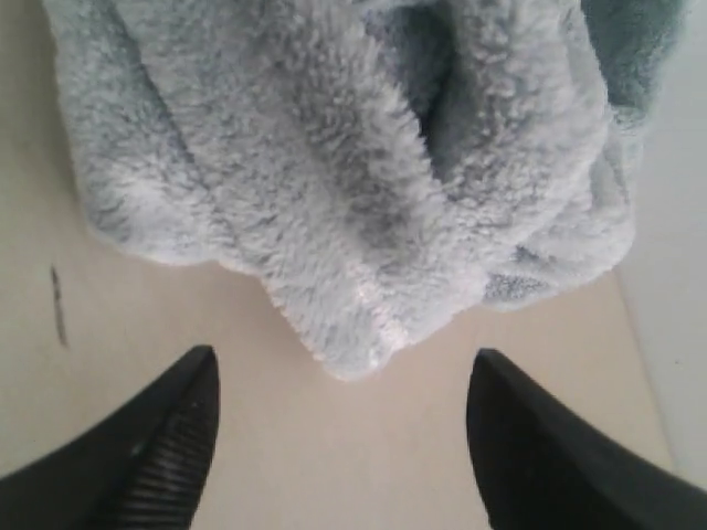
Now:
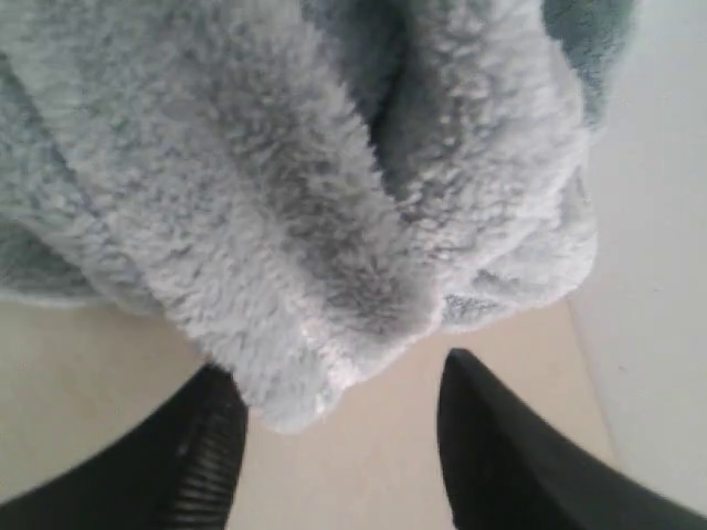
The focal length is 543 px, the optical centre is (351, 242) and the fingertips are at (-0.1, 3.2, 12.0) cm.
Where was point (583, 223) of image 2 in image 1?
[617, 208]
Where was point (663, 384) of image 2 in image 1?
out of view
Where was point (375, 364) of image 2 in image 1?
[421, 329]
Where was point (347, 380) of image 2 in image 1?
[397, 341]
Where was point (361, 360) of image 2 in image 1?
[409, 323]
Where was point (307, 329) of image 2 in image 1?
[363, 291]
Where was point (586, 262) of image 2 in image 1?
[620, 244]
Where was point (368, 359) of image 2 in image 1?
[415, 323]
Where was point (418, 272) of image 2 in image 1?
[461, 245]
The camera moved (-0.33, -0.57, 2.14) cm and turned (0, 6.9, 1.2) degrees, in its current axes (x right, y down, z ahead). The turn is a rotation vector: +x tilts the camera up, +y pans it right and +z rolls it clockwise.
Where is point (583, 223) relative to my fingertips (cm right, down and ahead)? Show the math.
Match in image 1: (617, 208)
Lens distortion: small
With the camera's turn undone = (617, 208) rotated by (0, -6.9, -1.2) degrees = (539, 205)
Parallax in x = 539 − 583 = -44 px
Pixels from centre = 539 − 351 = 188 px
Depth = (focal length × move right − pixels from centre × move ahead) / parallax = (543 × (-0.33) − 188 × 2.14) / (-44) = (-179.19 − 402.32) / (-44) = -581.51 / (-44) = 13.2 cm
Right of the camera = (x − centre x) × depth / focal length = (583 − 351) × 13.2 / 543 = 5.6 cm
Down from the camera = (y − centre y) × depth / focal length = (223 − 242) × 13.2 / 543 = -0.5 cm
From the fingertips = (right, down, depth) − fingertips = (5.6, -0.5, 13.2) − (-0.1, 3.2, 12.0) = (5.7, -3.7, 1.2) cm
If I closed now, would that point be between the fingertips? no
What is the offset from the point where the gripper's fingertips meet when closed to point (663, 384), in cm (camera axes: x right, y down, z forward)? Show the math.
Match in image 1: out of view, so can't triangulate
Depth ≈ 28.2 cm
Right of the camera ≈ 16.0 cm
Down from the camera ≈ 7.3 cm
From the fingertips = (right, down, depth) − fingertips = (16.0, 7.3, 28.2) − (-0.1, 3.2, 12.0) = (16.1, 4.1, 16.2) cm
If I closed now, would that point be between the fingertips? no
